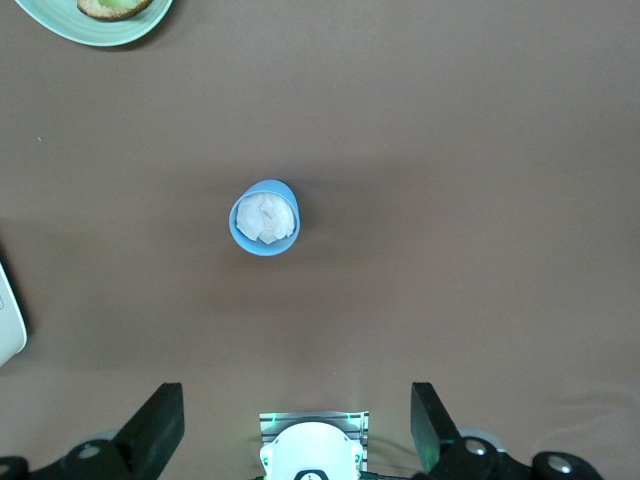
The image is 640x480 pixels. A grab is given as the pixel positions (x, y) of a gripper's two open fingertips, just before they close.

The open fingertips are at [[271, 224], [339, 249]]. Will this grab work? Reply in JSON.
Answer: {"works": false, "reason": "slips"}

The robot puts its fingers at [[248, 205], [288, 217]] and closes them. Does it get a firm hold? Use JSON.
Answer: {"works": false, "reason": "too_narrow"}

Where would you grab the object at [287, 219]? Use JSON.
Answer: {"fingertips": [[233, 200], [303, 222]]}

